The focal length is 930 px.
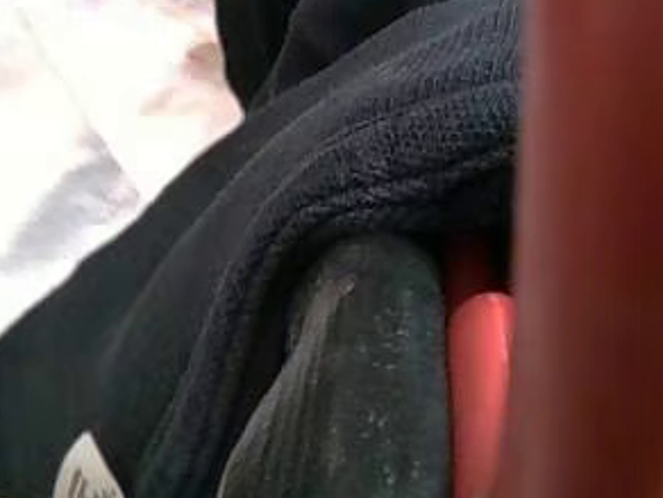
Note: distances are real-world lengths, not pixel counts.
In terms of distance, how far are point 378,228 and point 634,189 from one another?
0.109 feet

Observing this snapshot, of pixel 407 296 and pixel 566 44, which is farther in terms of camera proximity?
pixel 407 296

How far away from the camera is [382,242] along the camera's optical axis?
0.255ft

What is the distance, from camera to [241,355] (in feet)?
0.29

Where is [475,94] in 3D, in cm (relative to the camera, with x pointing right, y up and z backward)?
(1.3, 1.4, -8.0)

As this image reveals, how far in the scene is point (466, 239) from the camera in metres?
0.08

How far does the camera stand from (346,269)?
0.245 ft

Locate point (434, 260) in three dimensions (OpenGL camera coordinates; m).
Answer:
(0.009, -0.001, -0.079)

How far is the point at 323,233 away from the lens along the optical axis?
8.2 centimetres

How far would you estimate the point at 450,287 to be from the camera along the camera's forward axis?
7.8cm

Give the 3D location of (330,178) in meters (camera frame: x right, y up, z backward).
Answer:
(0.000, 0.006, -0.083)

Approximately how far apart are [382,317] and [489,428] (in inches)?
0.44

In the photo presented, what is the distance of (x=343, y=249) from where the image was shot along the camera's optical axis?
0.258 feet

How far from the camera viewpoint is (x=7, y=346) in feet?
0.54

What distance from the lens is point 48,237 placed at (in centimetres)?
103.9

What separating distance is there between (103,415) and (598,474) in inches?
3.00

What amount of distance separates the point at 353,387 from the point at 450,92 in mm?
32
